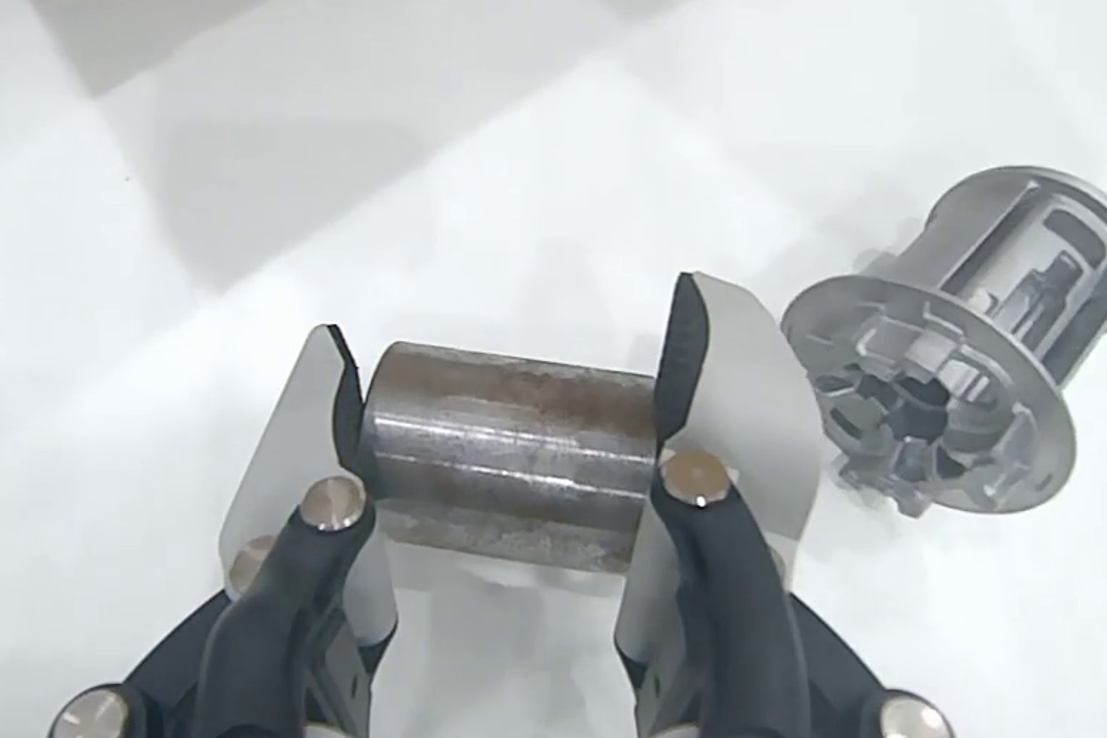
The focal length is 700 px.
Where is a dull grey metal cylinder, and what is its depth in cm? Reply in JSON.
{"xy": [936, 359], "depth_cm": 11.9}
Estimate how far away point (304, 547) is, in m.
0.081
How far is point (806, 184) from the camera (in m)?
0.182
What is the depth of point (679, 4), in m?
0.201
